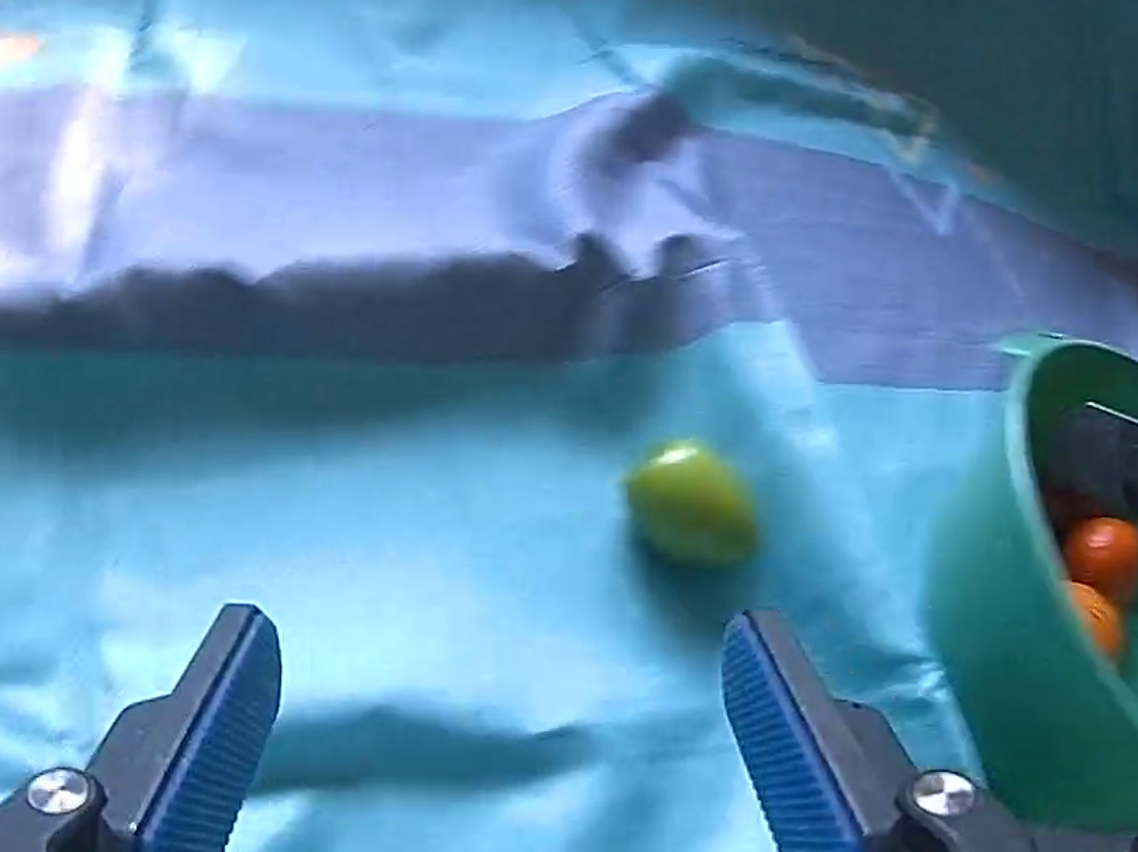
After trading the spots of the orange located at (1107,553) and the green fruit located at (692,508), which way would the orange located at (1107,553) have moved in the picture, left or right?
left
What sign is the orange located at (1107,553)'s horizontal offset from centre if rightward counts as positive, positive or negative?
positive
